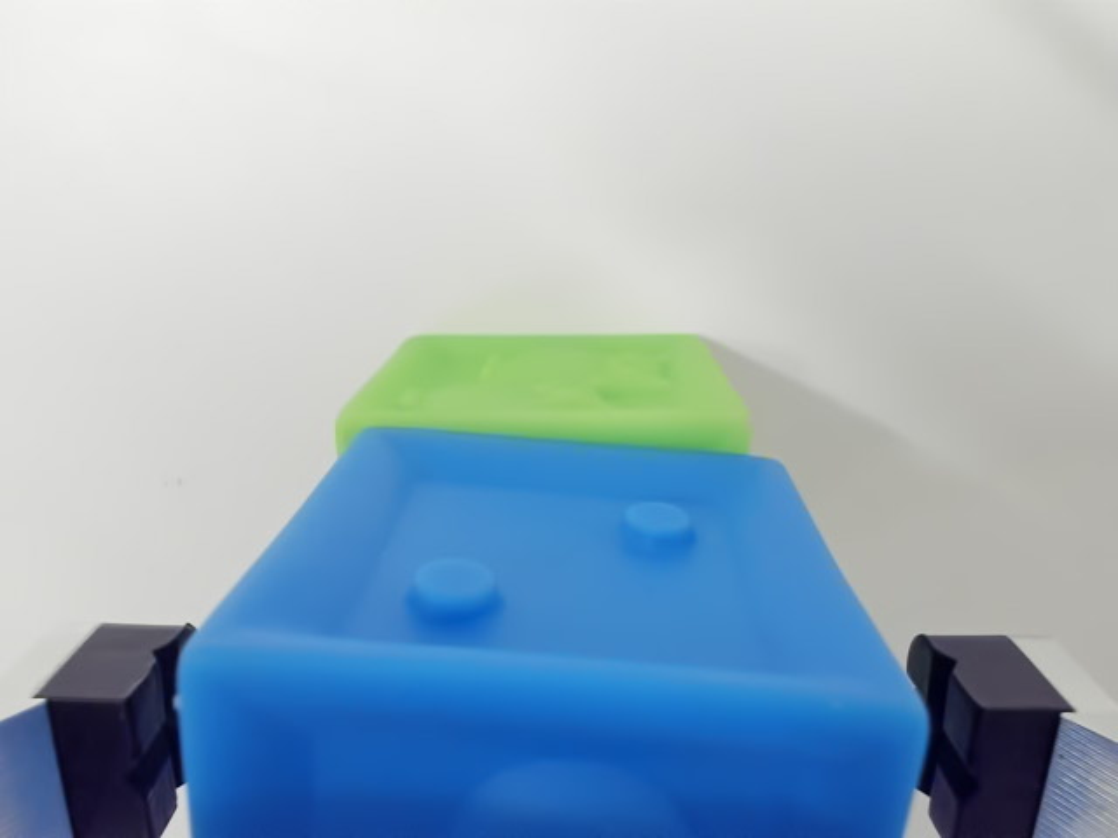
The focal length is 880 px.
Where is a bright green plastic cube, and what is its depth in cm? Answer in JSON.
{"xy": [657, 391], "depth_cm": 12.5}
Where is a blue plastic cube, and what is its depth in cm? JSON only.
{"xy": [685, 618], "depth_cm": 7.4}
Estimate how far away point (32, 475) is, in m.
0.166
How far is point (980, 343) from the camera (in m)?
0.158
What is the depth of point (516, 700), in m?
0.065
